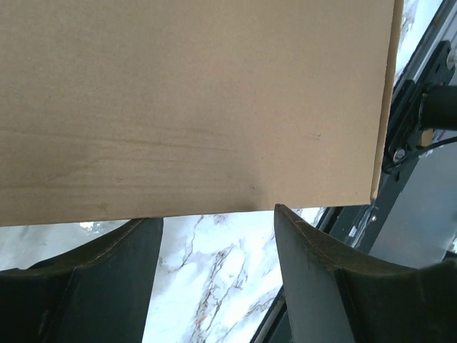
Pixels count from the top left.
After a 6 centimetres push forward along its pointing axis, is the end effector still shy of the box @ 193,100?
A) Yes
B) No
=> B
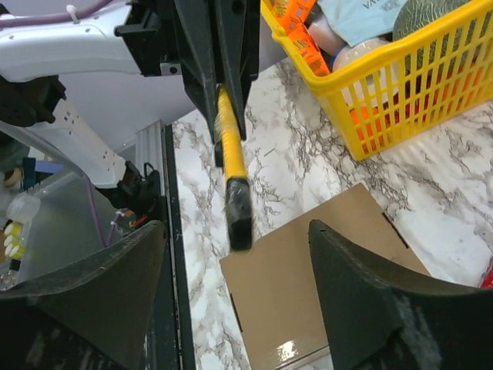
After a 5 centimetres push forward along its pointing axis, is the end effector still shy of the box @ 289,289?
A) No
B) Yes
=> B
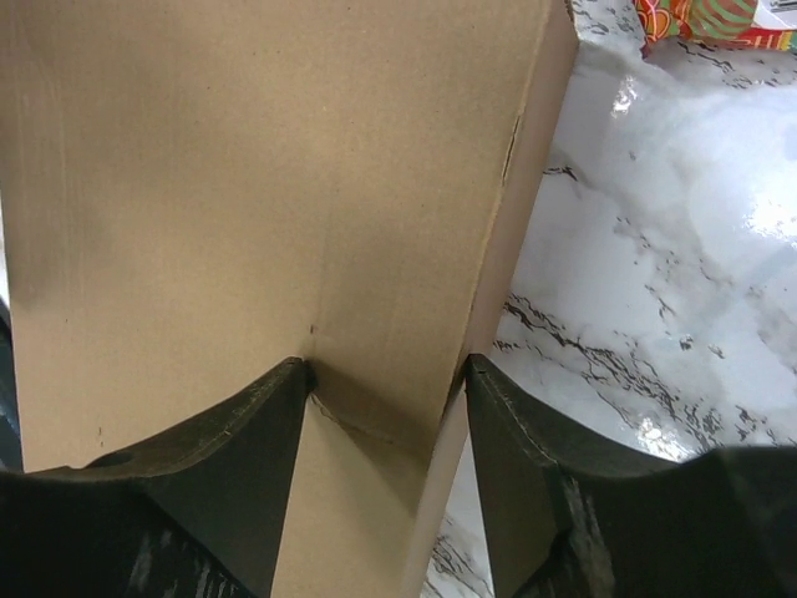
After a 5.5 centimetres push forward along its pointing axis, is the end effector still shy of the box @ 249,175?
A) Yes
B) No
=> B
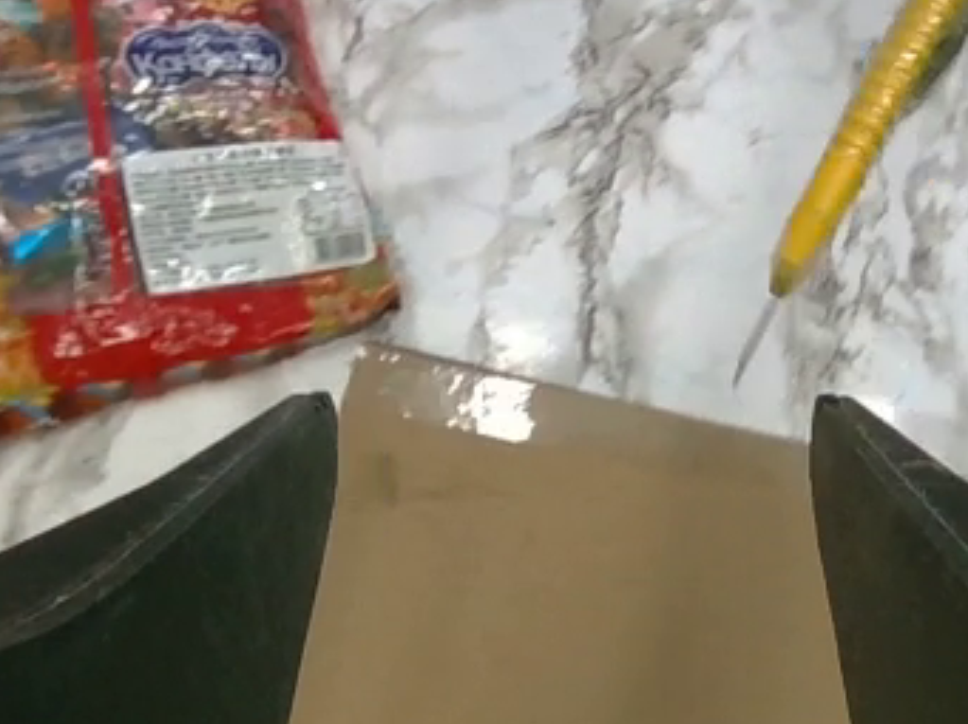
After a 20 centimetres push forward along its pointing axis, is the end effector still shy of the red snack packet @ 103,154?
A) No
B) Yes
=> B
